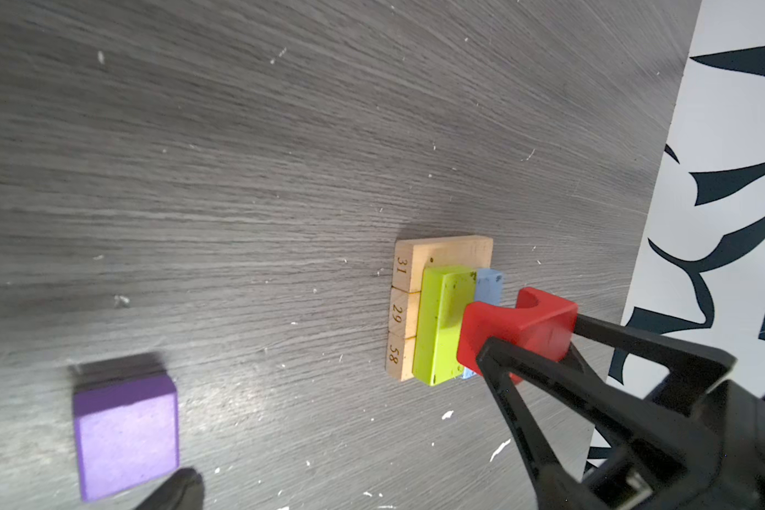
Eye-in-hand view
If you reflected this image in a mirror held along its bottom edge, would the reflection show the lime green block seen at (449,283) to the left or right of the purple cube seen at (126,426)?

Right

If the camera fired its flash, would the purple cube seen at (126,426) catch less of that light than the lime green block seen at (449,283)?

No

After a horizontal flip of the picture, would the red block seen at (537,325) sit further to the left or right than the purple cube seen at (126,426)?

Left

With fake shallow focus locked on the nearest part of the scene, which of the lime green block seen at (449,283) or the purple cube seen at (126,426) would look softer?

The lime green block

